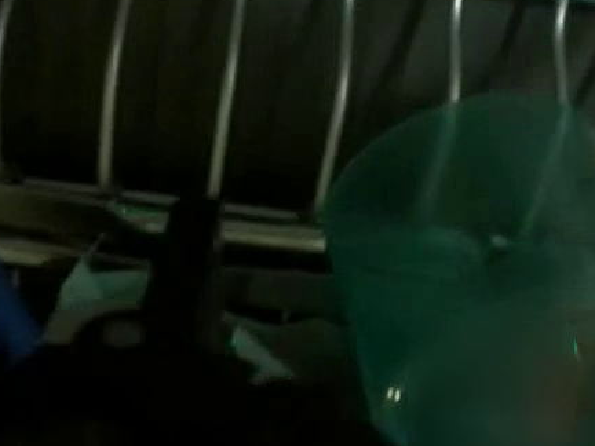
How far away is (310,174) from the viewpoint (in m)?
0.340

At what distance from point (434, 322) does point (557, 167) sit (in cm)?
5.2

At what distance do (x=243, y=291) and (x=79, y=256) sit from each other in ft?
0.176

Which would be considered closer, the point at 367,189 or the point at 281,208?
the point at 367,189

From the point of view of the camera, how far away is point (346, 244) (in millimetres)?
277

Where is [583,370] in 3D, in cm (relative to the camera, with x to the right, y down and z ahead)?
(6.3, 3.2, 22.9)

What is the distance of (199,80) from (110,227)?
0.054m

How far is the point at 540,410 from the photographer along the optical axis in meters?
0.226

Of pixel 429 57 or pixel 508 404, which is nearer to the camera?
pixel 508 404

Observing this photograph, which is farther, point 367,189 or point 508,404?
point 367,189

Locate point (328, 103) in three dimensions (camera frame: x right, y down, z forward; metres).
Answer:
(0.010, -0.039, 0.327)

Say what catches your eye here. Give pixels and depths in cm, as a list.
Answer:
- green cup (511,302): 23.6 cm

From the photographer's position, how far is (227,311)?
1.113ft

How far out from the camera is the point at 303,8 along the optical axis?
30.8 cm

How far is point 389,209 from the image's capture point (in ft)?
0.880

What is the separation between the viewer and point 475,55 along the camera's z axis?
316 mm

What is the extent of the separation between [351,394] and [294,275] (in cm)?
4.2

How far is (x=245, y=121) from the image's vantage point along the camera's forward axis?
33.0cm
